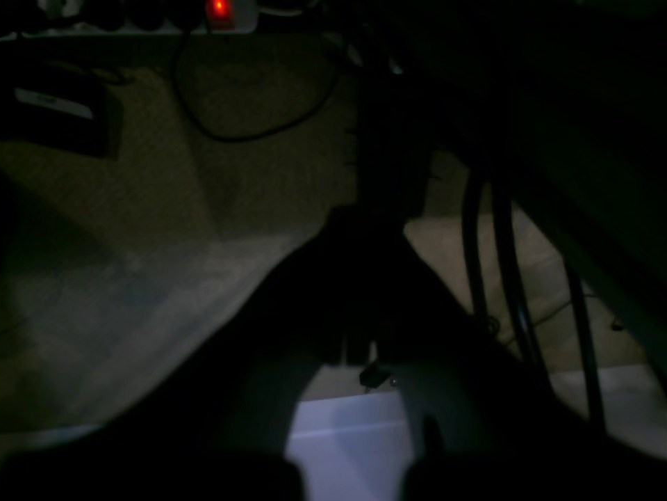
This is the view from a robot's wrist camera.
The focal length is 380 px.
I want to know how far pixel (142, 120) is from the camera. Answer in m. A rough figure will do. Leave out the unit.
0.61
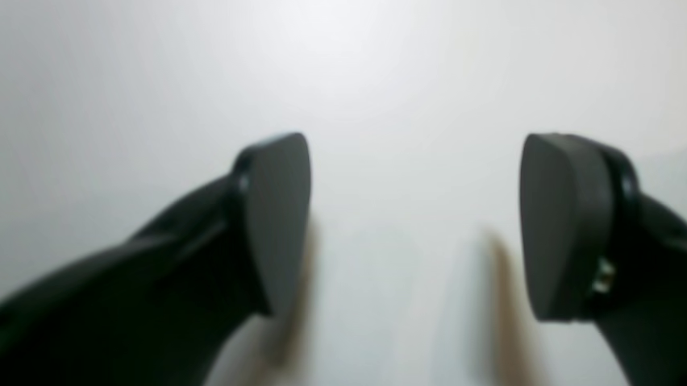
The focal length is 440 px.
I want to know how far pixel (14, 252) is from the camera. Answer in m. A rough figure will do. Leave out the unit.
0.15
